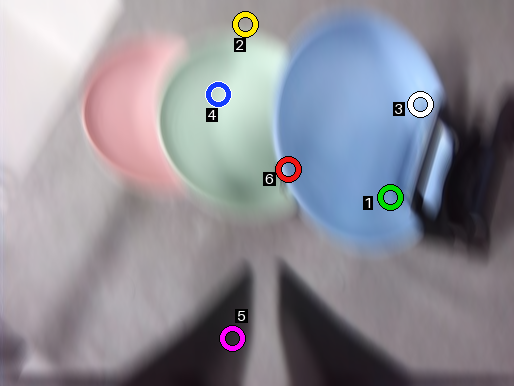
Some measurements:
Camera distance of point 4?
Approximately 40.6 centimeters
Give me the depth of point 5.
Approximately 8.6 centimeters
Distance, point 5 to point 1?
Approximately 28.9 centimeters
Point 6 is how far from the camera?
Approximately 27.4 centimeters
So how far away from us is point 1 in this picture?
Approximately 34.3 centimeters
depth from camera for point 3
Approximately 35.2 centimeters
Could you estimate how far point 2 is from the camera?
Approximately 62.4 centimeters
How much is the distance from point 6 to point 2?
Approximately 44.5 centimeters
